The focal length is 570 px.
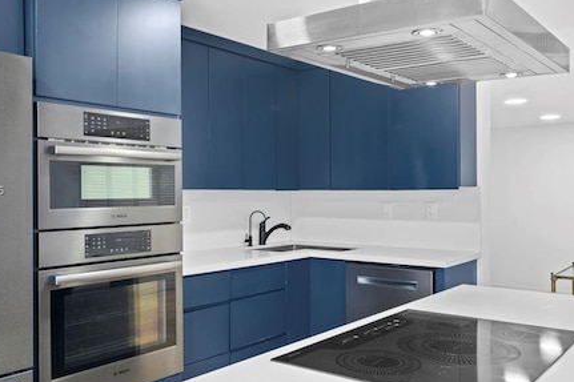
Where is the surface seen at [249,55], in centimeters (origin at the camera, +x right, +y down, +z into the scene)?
(-27, -97, 405)

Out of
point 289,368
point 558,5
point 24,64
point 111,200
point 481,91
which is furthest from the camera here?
point 481,91

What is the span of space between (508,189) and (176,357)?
612cm

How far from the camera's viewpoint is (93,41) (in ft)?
8.06

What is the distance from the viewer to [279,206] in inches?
184

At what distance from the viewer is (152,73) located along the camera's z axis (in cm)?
273

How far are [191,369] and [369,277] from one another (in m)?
1.26

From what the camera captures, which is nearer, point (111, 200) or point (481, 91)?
point (111, 200)

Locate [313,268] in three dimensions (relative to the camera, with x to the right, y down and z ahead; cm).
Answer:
(18, 53, 390)

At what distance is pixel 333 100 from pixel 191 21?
4.37 feet

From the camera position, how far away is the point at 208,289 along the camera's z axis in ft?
10.4

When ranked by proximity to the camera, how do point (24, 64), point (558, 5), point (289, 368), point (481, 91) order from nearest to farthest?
point (289, 368) → point (24, 64) → point (558, 5) → point (481, 91)

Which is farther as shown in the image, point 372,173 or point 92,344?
point 372,173

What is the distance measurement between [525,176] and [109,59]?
6.41 m

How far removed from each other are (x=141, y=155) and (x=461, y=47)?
5.15 ft

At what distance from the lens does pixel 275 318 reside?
364 centimetres

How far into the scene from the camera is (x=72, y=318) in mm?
2313

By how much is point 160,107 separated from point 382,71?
1.33 meters

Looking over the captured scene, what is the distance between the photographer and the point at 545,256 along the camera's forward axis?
291 inches

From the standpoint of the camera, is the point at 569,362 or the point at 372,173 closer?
the point at 569,362

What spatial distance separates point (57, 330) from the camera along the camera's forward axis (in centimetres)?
226

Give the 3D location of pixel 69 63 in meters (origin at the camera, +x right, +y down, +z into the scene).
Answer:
(-0.91, -0.54, 2.36)

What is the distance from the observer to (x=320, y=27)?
4.64 feet
